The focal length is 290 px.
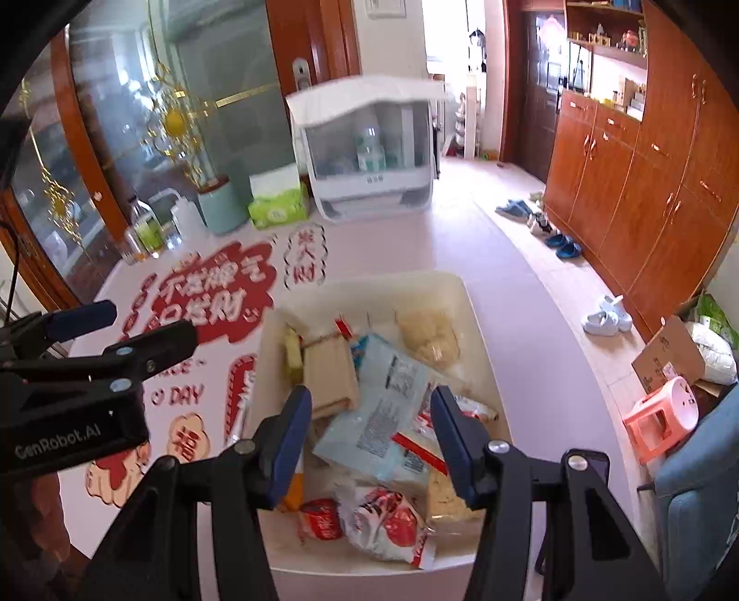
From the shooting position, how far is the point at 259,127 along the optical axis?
54.8 cm

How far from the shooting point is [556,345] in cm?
35.1

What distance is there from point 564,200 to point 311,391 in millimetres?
2104

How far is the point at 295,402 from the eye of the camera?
10.0 centimetres

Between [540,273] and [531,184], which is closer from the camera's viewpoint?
[540,273]

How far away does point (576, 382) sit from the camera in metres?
0.310

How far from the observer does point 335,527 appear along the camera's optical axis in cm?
21.8

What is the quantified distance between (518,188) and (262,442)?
276.7 cm

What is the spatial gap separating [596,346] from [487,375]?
133.3cm

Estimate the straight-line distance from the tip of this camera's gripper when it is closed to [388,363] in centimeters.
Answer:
16.6

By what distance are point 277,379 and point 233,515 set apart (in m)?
0.279

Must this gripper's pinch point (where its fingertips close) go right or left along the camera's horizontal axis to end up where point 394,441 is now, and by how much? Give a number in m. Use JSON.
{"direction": "right", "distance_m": 0.022}

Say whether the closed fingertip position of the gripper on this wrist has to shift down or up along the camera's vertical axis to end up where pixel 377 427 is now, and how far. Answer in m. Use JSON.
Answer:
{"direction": "down", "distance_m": 0.065}

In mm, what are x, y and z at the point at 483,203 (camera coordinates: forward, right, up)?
(1957, 885, 895)

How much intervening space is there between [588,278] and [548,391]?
160.0cm

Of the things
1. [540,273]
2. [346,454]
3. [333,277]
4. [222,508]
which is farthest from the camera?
[540,273]

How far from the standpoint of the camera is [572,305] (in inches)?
50.08

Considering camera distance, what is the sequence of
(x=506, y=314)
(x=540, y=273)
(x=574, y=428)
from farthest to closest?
(x=540, y=273) > (x=506, y=314) > (x=574, y=428)

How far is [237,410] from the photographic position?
33.7cm

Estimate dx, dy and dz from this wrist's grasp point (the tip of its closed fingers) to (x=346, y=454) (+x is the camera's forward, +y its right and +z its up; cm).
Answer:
(10.6, -2.3, -8.7)

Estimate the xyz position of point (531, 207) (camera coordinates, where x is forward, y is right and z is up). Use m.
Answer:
(1.868, 1.287, 0.880)

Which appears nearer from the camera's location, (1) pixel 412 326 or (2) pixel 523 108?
(1) pixel 412 326

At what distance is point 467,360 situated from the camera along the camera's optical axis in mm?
320

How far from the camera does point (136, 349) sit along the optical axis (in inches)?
3.11

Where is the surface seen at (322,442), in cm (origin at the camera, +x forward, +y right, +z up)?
(23.8, -4.4, -11.4)

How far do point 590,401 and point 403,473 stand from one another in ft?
0.908

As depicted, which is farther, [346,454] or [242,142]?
[242,142]
